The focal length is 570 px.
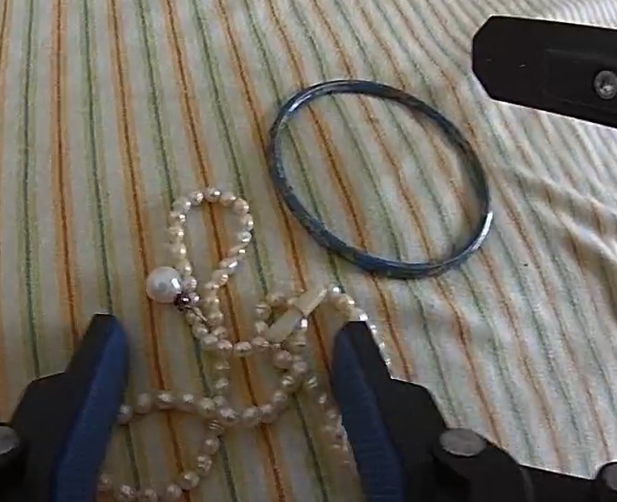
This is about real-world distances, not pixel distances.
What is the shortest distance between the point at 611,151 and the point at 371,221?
0.126 m

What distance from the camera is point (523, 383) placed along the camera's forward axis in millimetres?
144

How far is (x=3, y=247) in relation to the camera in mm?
120

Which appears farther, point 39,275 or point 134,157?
point 134,157

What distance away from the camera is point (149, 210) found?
13.7 centimetres

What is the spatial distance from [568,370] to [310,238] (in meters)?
0.085

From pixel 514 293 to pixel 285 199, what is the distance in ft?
0.236

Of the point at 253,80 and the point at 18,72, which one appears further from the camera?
the point at 253,80

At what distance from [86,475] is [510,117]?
0.180 m

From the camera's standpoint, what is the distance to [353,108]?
0.576 ft

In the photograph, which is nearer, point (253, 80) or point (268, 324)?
point (268, 324)

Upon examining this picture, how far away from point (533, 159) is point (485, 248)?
4.9cm

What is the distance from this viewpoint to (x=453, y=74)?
7.80 inches

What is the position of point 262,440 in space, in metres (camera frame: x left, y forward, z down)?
(0.009, 0.118, 0.041)

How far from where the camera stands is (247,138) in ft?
0.520

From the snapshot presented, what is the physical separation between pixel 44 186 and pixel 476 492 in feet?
0.392

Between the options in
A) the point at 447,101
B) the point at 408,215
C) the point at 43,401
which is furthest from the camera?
the point at 447,101

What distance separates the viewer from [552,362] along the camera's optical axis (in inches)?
5.91

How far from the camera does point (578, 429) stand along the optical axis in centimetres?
14.2

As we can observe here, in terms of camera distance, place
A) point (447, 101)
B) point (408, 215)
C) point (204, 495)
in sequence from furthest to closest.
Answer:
point (447, 101), point (408, 215), point (204, 495)

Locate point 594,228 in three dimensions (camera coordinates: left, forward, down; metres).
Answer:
(-0.101, 0.181, -0.005)

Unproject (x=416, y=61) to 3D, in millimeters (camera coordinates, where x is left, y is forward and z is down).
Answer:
(-41, 198, -68)

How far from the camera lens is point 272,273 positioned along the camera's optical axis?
13.9 cm
